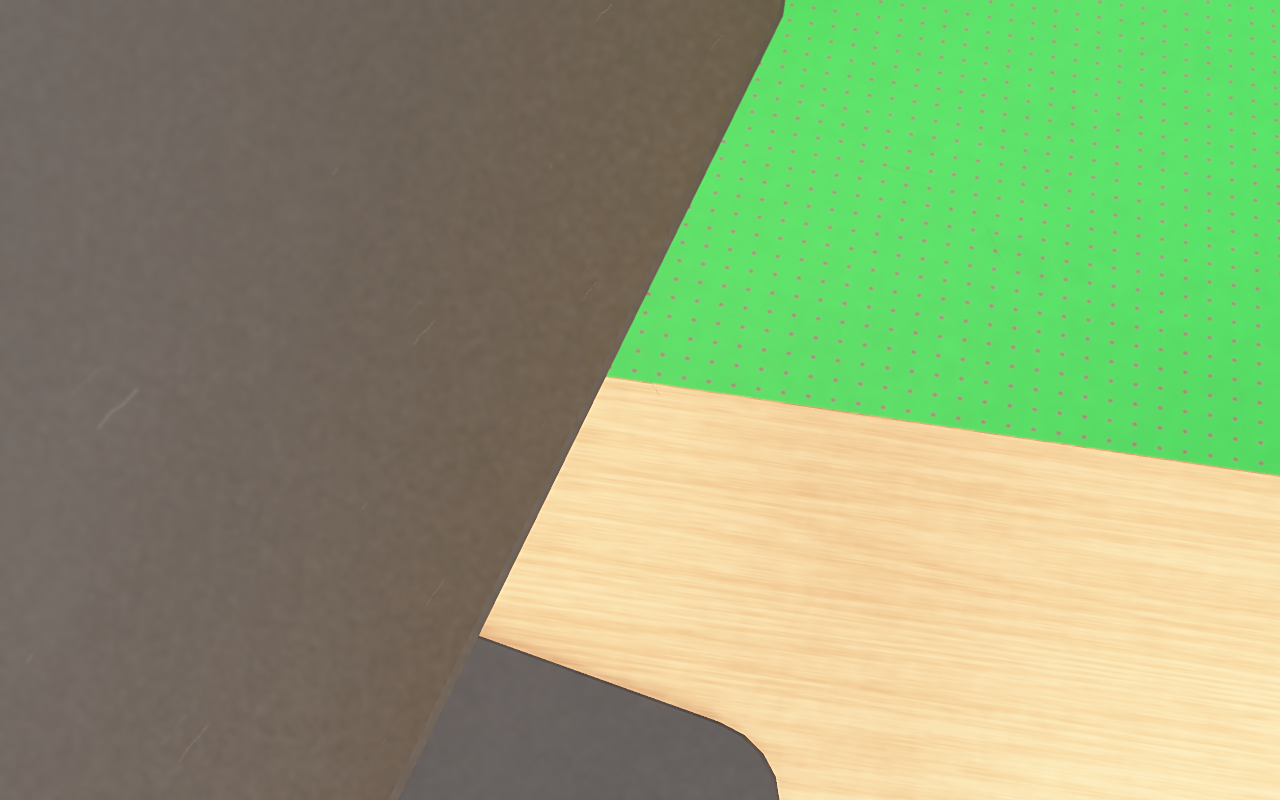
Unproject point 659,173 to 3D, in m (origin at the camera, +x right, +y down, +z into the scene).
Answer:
(0.005, -0.060, 0.599)

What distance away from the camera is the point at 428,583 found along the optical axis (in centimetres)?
50.0

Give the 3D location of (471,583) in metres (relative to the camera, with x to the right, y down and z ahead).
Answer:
(-0.040, 0.044, 0.541)

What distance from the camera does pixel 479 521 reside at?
0.528m

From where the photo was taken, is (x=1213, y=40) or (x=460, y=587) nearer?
(x=460, y=587)

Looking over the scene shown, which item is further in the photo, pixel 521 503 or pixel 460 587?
pixel 521 503

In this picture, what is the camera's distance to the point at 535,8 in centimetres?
43.5

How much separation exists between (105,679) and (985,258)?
1.440 m

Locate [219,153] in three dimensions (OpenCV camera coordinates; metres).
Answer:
(-0.057, -0.034, 0.308)

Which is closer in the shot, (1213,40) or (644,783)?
(644,783)

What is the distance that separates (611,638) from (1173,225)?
3.845ft

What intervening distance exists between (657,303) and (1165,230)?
403mm

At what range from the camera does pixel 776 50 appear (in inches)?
72.57

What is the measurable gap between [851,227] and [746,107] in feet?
0.475

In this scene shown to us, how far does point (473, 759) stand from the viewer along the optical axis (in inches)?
25.19

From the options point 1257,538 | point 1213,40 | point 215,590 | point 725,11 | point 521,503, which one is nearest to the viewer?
point 215,590

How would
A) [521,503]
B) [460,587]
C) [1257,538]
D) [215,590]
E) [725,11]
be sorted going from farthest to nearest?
1. [1257,538]
2. [725,11]
3. [521,503]
4. [460,587]
5. [215,590]

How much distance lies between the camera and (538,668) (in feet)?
2.159

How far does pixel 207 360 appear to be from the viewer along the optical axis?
1.079 feet

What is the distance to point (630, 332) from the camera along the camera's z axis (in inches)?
65.46

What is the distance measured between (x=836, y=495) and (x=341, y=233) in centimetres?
36.6

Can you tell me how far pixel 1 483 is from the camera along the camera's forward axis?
276mm

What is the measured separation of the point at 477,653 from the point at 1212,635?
223mm
